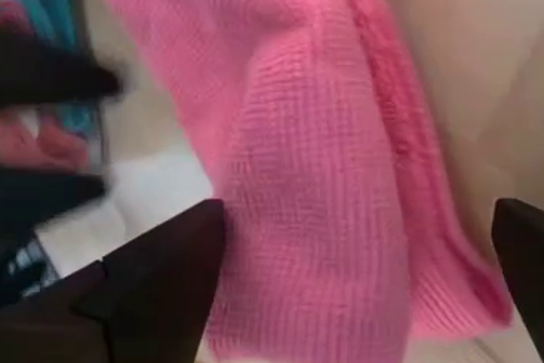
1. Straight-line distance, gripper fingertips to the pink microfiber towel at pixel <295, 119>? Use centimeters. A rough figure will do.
3 cm from the fingertips.
